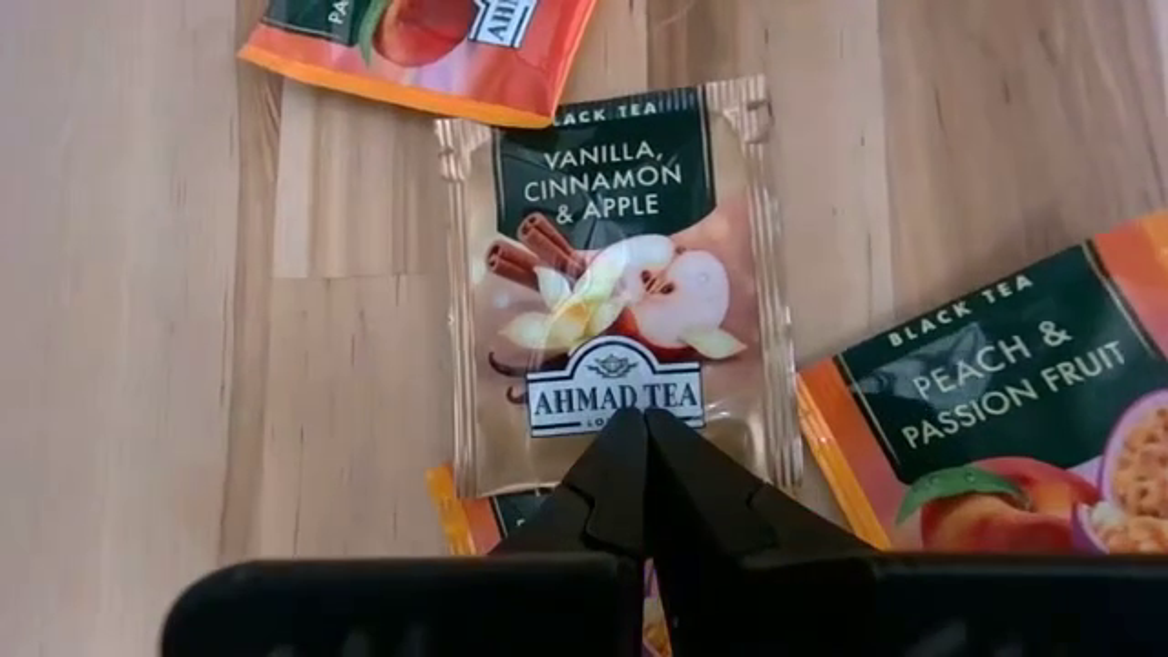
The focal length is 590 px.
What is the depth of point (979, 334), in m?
0.09
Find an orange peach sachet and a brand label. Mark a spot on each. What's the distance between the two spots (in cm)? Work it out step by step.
Orange peach sachet: at (1022, 420), depth ≈ 8.3 cm
Brand label: at (612, 395), depth ≈ 9.6 cm
Difference in the image plane ≈ 5.8 cm
Depth difference = 9.6 − 8.3 = 1.3 cm
Straight-line distance = √(difference in the image plane² + depth difference²) = √(5.8² + 1.3²) = 5.9 cm
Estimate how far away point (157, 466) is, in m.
0.12
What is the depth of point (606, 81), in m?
0.10
